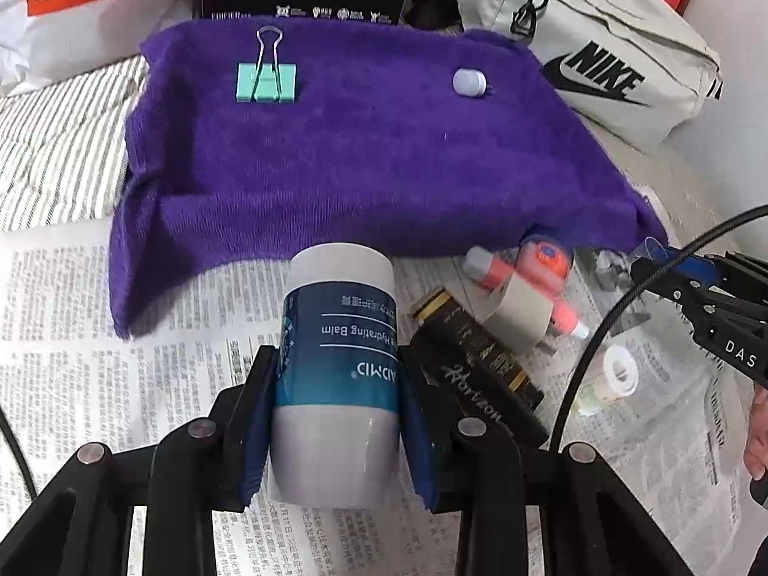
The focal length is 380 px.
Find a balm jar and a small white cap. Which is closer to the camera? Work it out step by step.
Balm jar: at (338, 362), depth ≈ 9.0 cm
Small white cap: at (470, 81), depth ≈ 28.0 cm
Comparison: 9.0 < 28.0
Closer to the camera: balm jar
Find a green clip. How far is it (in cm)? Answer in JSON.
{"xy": [268, 80], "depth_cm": 24.0}
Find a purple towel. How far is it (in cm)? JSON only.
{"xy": [372, 160], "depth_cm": 22.7}
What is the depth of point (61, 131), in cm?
21.7
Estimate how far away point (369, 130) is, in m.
0.242
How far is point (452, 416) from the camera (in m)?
0.080
